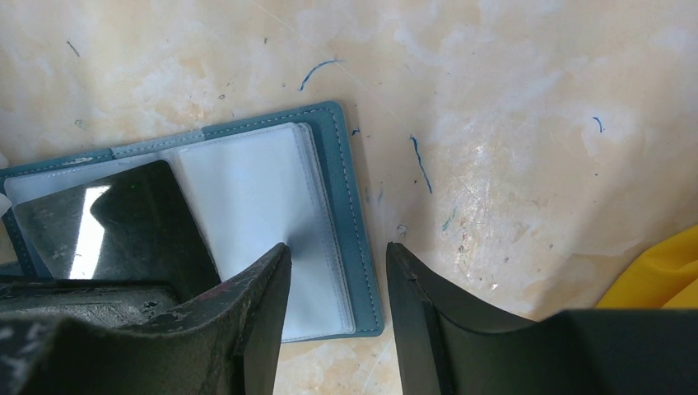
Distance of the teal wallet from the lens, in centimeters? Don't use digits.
Fourteen centimetres.
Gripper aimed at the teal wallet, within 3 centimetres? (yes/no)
No.
